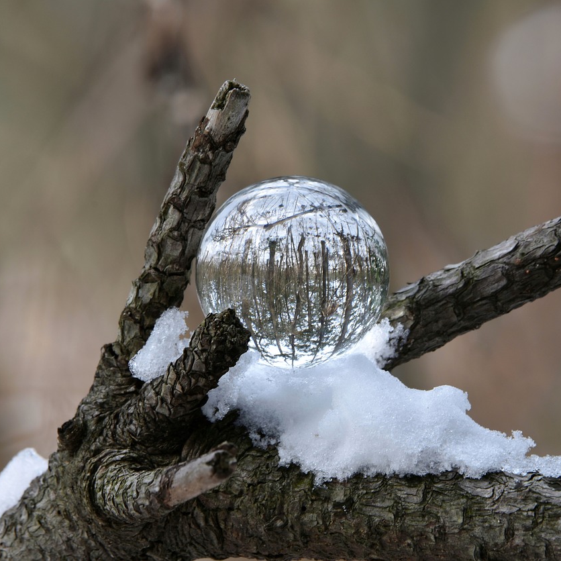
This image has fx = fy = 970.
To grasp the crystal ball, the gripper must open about 3.1 inches.
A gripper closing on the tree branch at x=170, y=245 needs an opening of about 0.9 inches.
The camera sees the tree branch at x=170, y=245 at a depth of 16.5 inches.
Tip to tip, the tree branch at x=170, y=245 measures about 6.5 inches.
